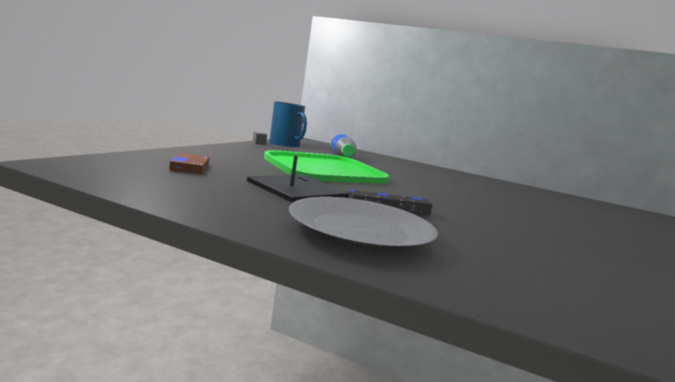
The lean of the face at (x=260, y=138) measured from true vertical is 1 degree.
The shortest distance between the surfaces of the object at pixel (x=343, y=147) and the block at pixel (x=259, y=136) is 16cm.
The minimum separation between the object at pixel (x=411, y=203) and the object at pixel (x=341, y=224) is 2cm.
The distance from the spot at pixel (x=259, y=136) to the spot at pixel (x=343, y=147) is 21cm.
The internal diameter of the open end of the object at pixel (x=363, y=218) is 18cm.
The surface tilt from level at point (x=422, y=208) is 90 degrees.
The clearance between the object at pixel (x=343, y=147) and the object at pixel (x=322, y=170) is 1cm.
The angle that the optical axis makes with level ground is 13 degrees.
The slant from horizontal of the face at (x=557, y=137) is 90 degrees.
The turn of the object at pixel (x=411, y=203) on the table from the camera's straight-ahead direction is 81 degrees.
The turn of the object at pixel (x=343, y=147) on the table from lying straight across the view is 80 degrees.
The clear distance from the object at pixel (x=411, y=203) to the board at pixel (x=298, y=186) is 1cm.
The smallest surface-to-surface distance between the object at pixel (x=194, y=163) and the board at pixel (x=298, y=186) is 7cm.
